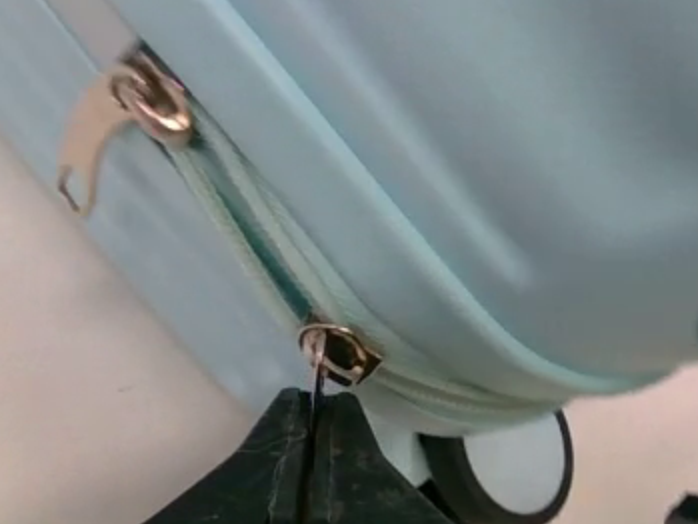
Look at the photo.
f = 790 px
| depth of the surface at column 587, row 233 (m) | 0.11 |
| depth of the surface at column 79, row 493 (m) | 0.23 |
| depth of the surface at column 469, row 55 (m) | 0.11 |
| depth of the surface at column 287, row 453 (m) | 0.11 |
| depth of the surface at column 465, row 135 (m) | 0.11 |
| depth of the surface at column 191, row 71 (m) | 0.13 |
